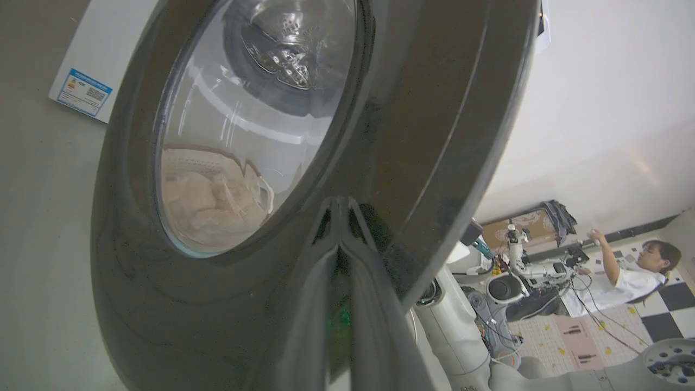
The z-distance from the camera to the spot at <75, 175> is 48.7 cm.
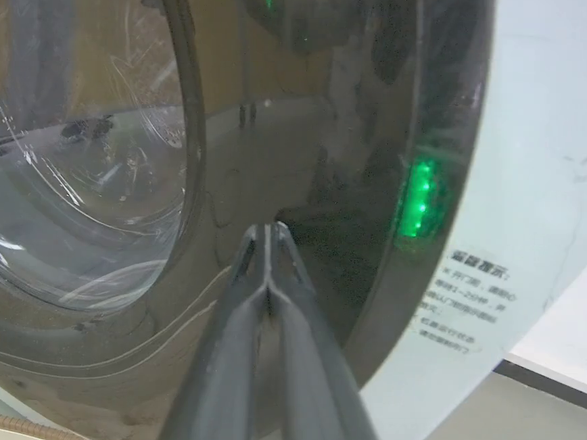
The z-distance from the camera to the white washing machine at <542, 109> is 10.4 cm.
